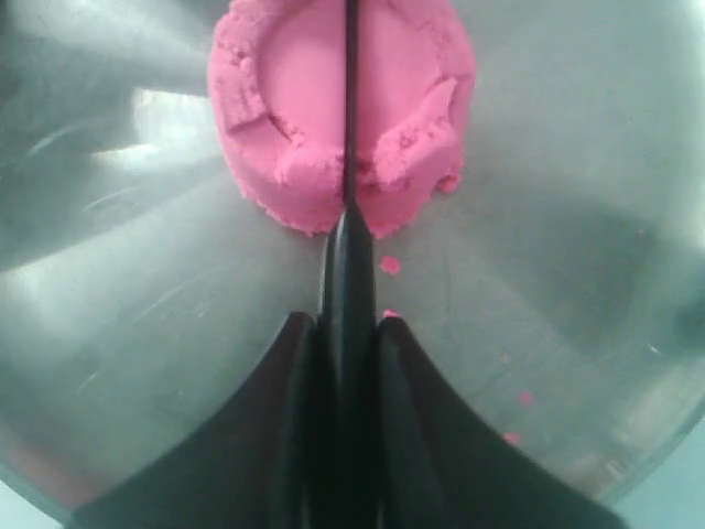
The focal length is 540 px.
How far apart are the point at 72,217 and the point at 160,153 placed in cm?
3.1

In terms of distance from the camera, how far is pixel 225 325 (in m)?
0.151

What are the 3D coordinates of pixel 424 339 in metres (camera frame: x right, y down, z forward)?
(0.020, 0.028, 0.151)

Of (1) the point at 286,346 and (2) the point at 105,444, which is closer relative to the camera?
(1) the point at 286,346

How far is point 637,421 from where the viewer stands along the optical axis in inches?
5.81

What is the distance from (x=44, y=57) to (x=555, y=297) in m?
0.168

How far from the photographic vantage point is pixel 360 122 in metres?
0.130

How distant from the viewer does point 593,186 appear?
16.2 cm

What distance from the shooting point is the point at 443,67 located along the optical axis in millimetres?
128

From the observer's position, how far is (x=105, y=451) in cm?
14.4

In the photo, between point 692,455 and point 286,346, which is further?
point 692,455

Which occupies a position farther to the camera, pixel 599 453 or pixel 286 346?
pixel 599 453

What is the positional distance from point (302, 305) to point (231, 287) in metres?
0.021

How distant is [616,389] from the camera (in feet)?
0.490

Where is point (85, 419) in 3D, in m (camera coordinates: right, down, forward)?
(-0.071, 0.048, 0.145)

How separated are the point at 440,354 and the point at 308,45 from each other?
88mm

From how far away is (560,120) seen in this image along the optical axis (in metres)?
0.166
